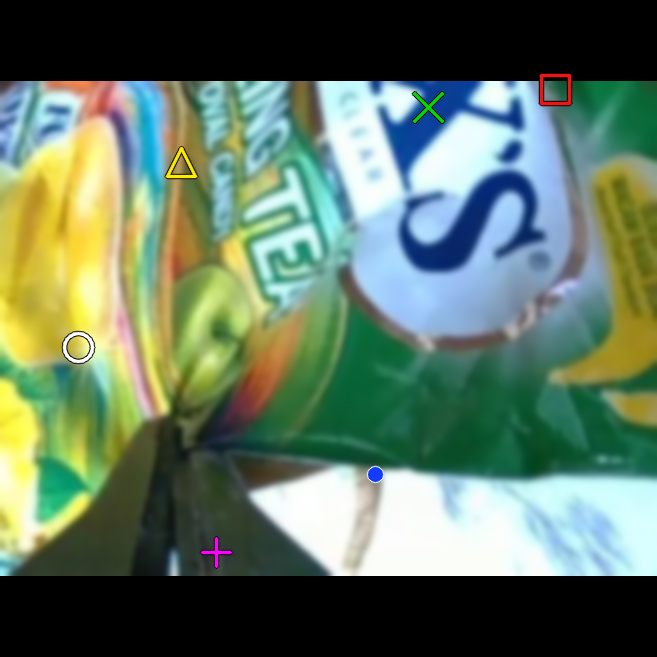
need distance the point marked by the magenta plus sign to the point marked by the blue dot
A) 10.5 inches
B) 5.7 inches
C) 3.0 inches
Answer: B
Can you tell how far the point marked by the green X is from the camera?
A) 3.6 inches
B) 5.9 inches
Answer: B
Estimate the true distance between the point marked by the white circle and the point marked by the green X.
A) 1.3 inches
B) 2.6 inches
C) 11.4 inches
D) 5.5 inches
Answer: B
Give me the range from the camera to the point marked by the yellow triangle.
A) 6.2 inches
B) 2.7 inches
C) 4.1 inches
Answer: A
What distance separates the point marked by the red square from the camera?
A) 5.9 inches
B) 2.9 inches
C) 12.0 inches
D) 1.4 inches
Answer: A
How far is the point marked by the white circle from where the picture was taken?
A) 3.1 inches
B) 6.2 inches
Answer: B
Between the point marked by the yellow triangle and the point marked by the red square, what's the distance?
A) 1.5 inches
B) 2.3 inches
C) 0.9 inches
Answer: B
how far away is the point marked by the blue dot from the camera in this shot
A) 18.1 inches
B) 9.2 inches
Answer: B
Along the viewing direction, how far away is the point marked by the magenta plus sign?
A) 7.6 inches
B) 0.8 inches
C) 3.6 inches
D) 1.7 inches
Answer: C
